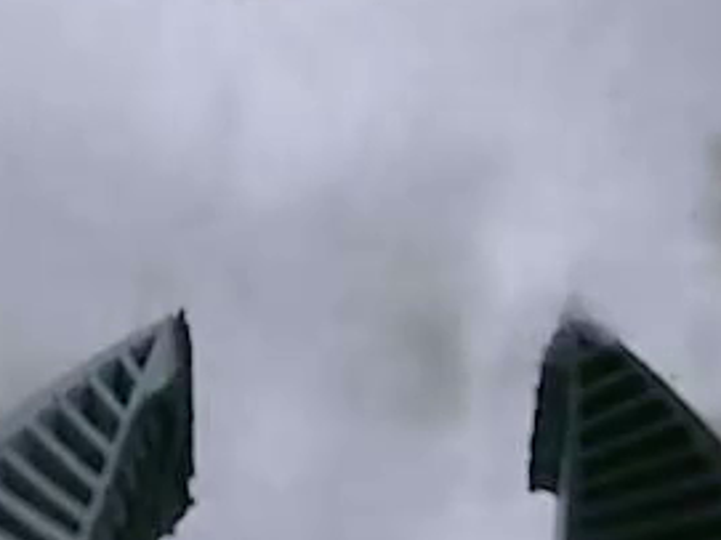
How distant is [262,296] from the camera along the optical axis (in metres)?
0.142

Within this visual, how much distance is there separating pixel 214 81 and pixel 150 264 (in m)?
0.023

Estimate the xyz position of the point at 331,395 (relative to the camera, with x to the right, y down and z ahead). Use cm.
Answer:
(-0.4, 1.4, 14.3)

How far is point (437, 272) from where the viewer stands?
142 millimetres

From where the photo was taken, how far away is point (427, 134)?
14.1cm

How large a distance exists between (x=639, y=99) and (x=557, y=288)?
24mm

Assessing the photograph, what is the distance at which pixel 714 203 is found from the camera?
14.3cm

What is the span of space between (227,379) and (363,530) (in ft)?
0.077

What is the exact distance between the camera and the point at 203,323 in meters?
0.142

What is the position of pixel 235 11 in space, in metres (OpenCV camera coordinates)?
(-0.015, -0.030, 0.139)

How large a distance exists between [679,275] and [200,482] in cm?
6.0

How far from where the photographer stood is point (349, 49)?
0.459 ft

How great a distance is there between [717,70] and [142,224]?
0.069 meters

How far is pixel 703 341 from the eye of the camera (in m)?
0.144

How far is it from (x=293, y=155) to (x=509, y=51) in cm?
2.8

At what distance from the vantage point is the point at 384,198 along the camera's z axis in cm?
14.1

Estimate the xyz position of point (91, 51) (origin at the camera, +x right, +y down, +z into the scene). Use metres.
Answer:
(-0.032, -0.026, 0.139)

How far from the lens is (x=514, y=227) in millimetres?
142
